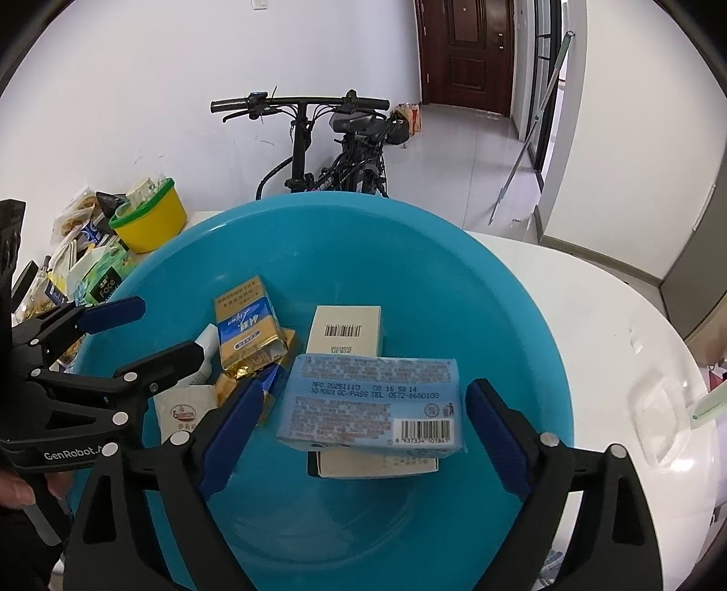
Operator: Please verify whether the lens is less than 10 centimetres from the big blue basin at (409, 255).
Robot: No.
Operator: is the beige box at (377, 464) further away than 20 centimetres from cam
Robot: No.
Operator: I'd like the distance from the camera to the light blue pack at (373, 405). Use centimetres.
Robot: That's 10.5 centimetres.
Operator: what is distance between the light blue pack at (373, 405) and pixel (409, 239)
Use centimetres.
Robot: approx 13.0 centimetres
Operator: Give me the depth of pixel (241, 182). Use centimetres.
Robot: Looks like 94.4 centimetres.
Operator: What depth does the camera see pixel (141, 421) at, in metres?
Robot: Approximately 0.078 metres.
